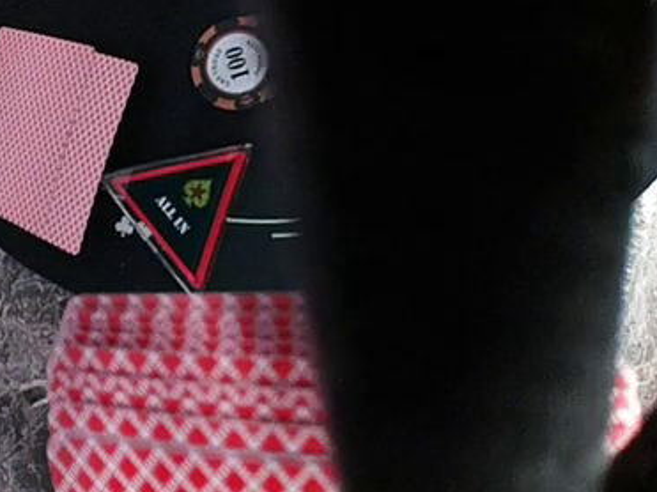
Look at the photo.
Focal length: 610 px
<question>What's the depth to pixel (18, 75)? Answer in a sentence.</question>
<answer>It's roughly 25.7 centimetres from the lens.</answer>
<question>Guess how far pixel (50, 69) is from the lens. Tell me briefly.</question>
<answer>25.3 centimetres, roughly.</answer>
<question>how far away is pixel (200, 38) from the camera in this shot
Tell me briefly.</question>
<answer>Depth: 24.4 centimetres.</answer>
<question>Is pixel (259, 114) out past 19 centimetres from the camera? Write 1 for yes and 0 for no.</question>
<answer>1</answer>
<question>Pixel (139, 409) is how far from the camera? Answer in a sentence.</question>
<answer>Pixel (139, 409) sits about 5.8 centimetres away.</answer>
